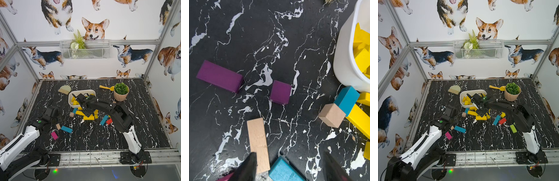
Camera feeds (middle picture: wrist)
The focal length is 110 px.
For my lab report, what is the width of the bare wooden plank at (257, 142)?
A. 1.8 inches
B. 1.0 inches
B. 1.0 inches
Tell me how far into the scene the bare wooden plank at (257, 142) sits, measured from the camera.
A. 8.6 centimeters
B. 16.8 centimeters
B. 16.8 centimeters
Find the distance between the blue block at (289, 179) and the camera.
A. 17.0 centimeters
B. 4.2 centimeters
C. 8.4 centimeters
A. 17.0 centimeters
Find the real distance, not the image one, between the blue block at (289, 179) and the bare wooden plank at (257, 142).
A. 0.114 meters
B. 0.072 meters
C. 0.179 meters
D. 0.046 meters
B. 0.072 meters
